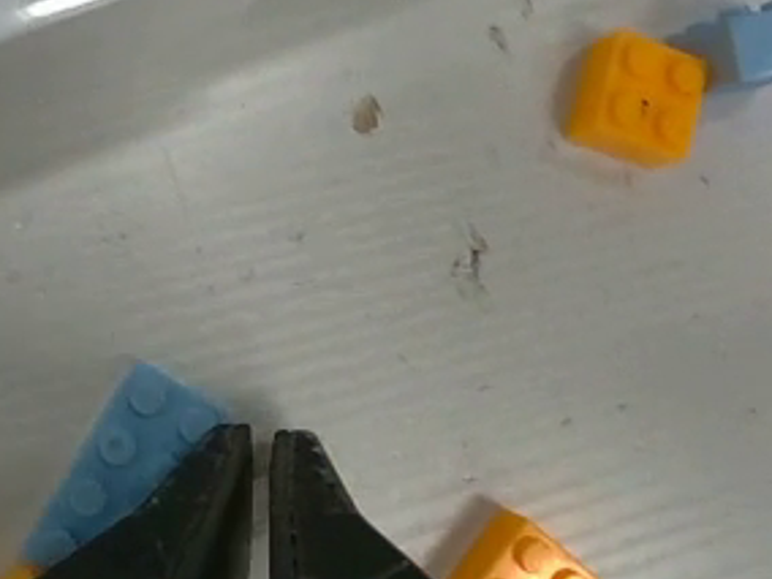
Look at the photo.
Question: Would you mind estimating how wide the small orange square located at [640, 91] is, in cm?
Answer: About 1.9 centimeters across.

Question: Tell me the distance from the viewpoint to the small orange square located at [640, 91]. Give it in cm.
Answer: It's roughly 15.8 centimeters from the lens.

